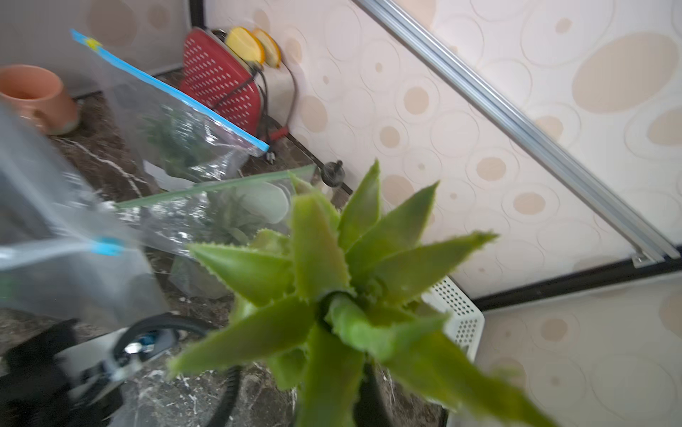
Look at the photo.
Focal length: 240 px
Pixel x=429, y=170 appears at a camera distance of 632 mm.
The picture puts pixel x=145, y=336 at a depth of 232 mm.
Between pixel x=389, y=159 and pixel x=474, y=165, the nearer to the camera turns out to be pixel x=474, y=165.
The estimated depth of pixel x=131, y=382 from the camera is 390 mm.
